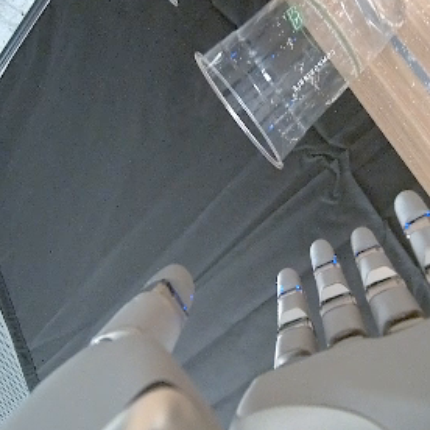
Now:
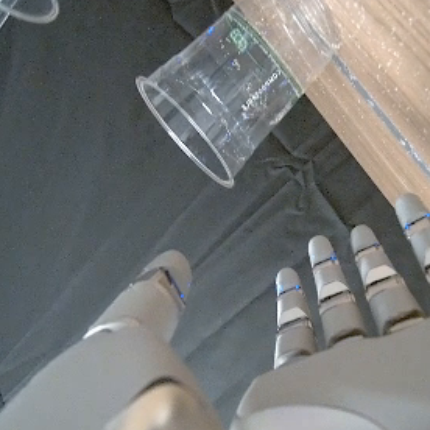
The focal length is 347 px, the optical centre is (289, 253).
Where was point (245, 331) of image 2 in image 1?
[274, 318]
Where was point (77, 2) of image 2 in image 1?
out of view
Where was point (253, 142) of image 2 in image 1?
[304, 123]
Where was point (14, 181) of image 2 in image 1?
[52, 162]
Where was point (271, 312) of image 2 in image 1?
hidden
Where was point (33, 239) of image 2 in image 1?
[69, 218]
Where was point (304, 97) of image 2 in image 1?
[343, 84]
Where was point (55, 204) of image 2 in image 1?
[91, 186]
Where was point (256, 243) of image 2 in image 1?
[288, 232]
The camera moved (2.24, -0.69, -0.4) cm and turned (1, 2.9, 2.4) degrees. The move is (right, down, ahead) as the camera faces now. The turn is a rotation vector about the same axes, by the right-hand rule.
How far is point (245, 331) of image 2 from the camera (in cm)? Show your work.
Match in image 1: (274, 318)
Lens distortion: small, but non-square pixels can throw off triangulation
Depth by eye ≈ 56.1 cm
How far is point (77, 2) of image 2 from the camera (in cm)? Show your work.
Match in image 1: out of view, so can't triangulate
Depth by eye ≈ 74.6 cm
